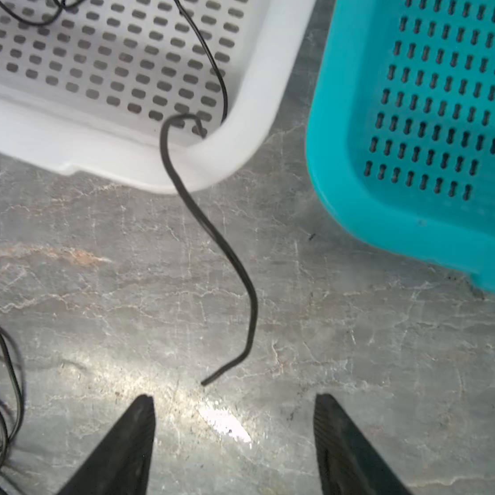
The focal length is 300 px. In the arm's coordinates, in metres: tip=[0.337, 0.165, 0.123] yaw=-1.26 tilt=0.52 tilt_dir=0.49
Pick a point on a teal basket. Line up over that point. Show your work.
Teal basket: pixel (481, 147)
Going straight down, the gripper lands at: (247, 327)
Offset right in the picture ≈ 0.148 m
Offset up in the picture ≈ 0.109 m
Picture right, in the arm's axes = (cos(yaw), sin(yaw)) = (cos(-1.26), sin(-1.26)) = (0.306, -0.952)
Picture up, in the arm's axes = (-sin(yaw), cos(yaw)) = (0.952, 0.306)
Move = offset right × picture right + offset up × picture up = 0.148 × (0.306, -0.952) + 0.109 × (0.952, 0.306) = (0.149, -0.108) m
Target = tip + move = (0.337, 0.165) + (0.149, -0.108) = (0.486, 0.057) m
Length of the move = √(0.149² + (-0.108)²) = 0.184 m
Lined up before the move (within 0.02 m)? 0.184 ≥ 0.02, so no
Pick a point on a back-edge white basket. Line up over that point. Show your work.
Back-edge white basket: pixel (65, 95)
Going straight down, the gripper lands at: (247, 327)
Offset right in the picture ≈ -0.124 m
Offset up in the picture ≈ 0.150 m
Picture right, in the arm's axes = (cos(yaw), sin(yaw)) = (cos(-1.26), sin(-1.26)) = (0.306, -0.952)
Picture up, in the arm's axes = (-sin(yaw), cos(yaw)) = (0.952, 0.306)
Move = offset right × picture right + offset up × picture up = -0.124 × (0.306, -0.952) + 0.150 × (0.952, 0.306) = (0.105, 0.164) m
Target = tip + move = (0.337, 0.165) + (0.105, 0.164) = (0.442, 0.329) m
Length of the move = √(0.105² + 0.164²) = 0.195 m
Lined up before the move (within 0.02 m)? 0.195 ≥ 0.02, so no
